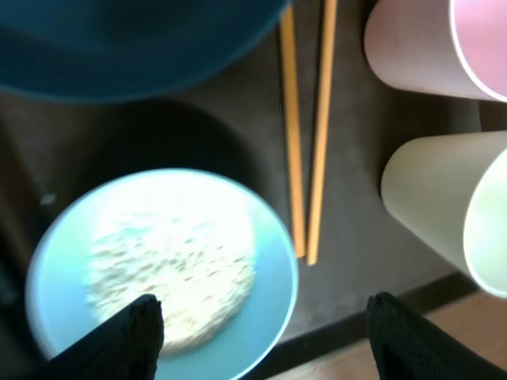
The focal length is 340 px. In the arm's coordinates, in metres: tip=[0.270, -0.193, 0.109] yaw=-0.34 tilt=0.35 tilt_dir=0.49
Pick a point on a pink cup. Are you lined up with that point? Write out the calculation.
Pink cup: pixel (505, 51)
Going straight down, the gripper lands at: (218, 217)
Offset right in the image ≈ 0.136 m
Offset up in the image ≈ 0.087 m
Image right, in the arm's axes = (cos(yaw), sin(yaw)) = (cos(-0.34), sin(-0.34)) = (0.943, -0.333)
Image up, in the arm's axes = (-sin(yaw), cos(yaw)) = (0.333, 0.943)
Move = offset right · image right + offset up · image up = 0.136 · (0.943, -0.333) + 0.087 · (0.333, 0.943) = (0.157, 0.037) m
New position = tip + move = (0.270, -0.193) + (0.157, 0.037) = (0.427, -0.156) m
Distance to move = √(0.157² + 0.037²) = 0.161 m
Lined up (within 0.02 m)? 0.161 ≥ 0.02, so no
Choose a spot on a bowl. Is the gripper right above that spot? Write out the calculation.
Bowl: pixel (198, 191)
Going straight down, the gripper lands at: (218, 217)
Offset right in the image ≈ -0.011 m
Offset up in the image ≈ 0.015 m
Image right, in the arm's axes = (cos(yaw), sin(yaw)) = (cos(-0.34), sin(-0.34)) = (0.943, -0.333)
Image up, in the arm's axes = (-sin(yaw), cos(yaw)) = (0.333, 0.943)
Move = offset right · image right + offset up · image up = -0.011 · (0.943, -0.333) + 0.015 · (0.333, 0.943) = (-0.005, 0.018) m
New position = tip + move = (0.270, -0.193) + (-0.005, 0.018) = (0.265, -0.175) m
Distance to move = √((-0.005)² + 0.018²) = 0.019 m
Lined up (within 0.02 m)? 0.019 < 0.02, so yes
